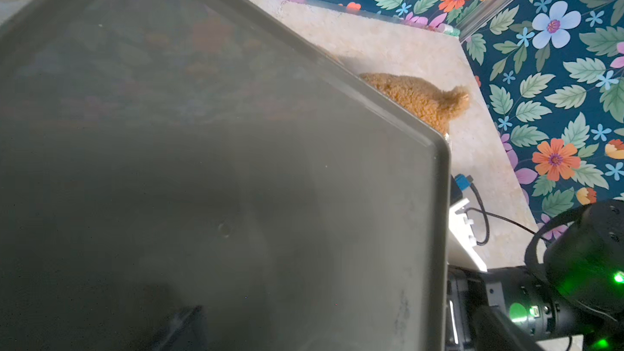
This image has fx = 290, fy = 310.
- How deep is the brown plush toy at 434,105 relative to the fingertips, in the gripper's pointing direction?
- About 25.5 centimetres
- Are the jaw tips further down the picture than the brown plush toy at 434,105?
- Yes
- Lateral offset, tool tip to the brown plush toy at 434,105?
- 10.1 centimetres right
